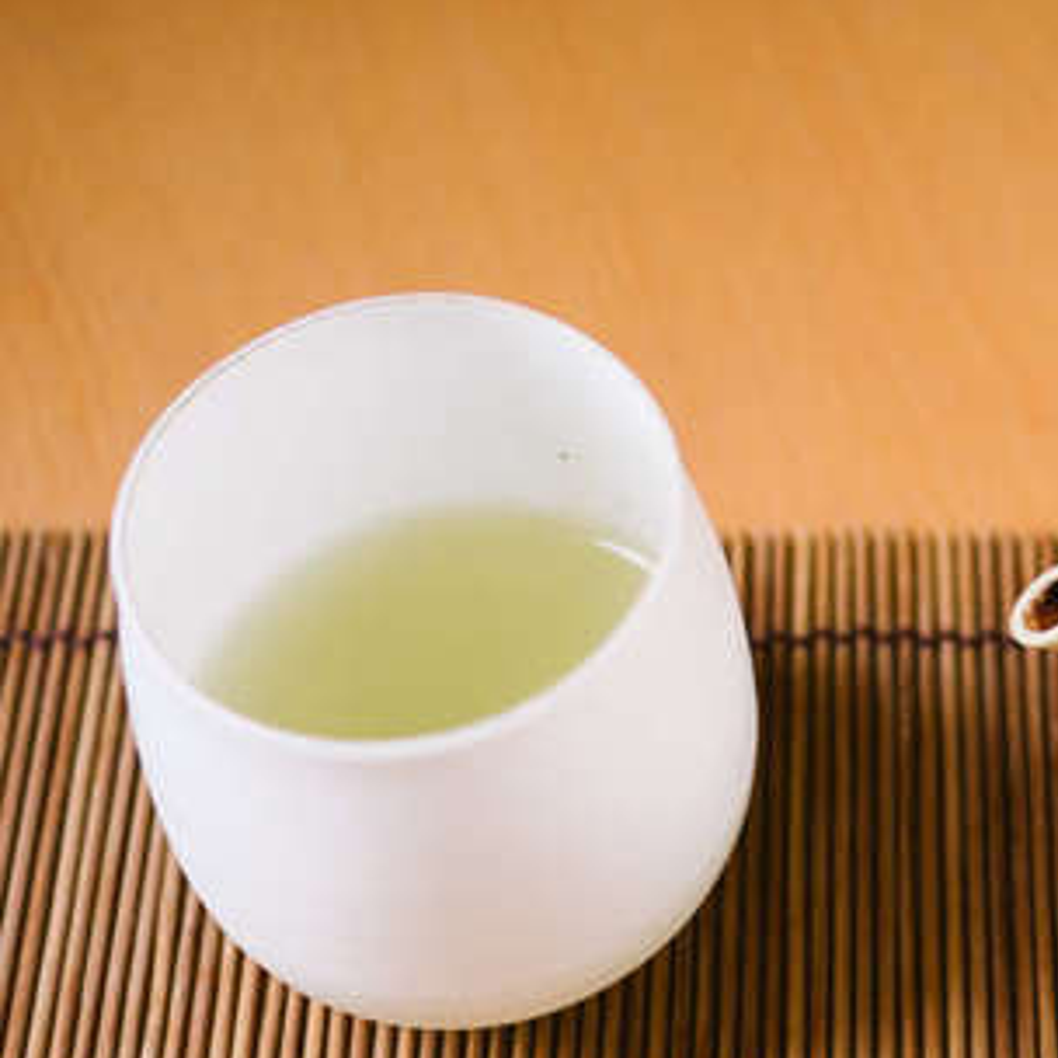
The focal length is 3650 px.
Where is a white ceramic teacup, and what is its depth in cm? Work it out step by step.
Position in the image: (488, 795)
Opposite edges: (335, 308), (537, 1011)
Apparent span = √((537 - 335)² + (1011 - 308)²) = 731 px
True span ≈ 9.4 cm
Depth = focal length × true span / apparent span = 3650 × 9.4 / 731 = 46.9 cm
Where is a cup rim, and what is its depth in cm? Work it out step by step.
Position in the image: (381, 743)
Opposite edges: (116, 617), (680, 464)
Apparent span = √((680 - 116)² + (617 - 464)²) = 584 px
True span ≈ 7.1 cm
Depth = focal length × true span / apparent span = 3650 × 7.1 / 584 = 44.4 cm
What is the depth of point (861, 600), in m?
0.555
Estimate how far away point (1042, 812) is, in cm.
53.4
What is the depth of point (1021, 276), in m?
0.601
